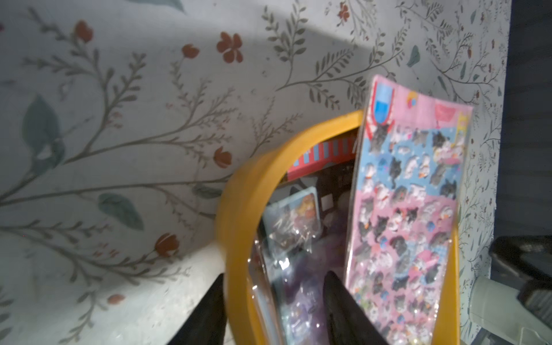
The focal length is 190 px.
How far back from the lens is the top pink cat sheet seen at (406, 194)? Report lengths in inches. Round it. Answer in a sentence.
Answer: It's roughly 4 inches from the lens.
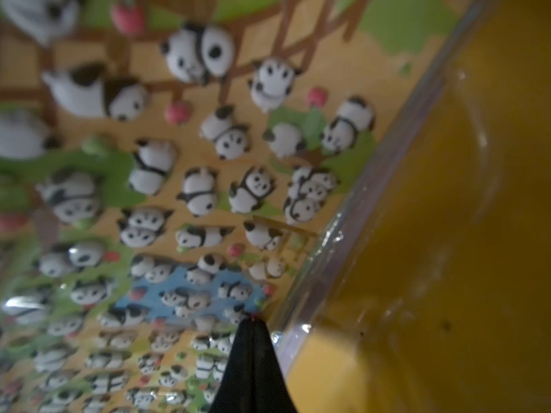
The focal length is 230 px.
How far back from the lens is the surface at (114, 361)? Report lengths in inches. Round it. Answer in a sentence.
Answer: It's roughly 4 inches from the lens.
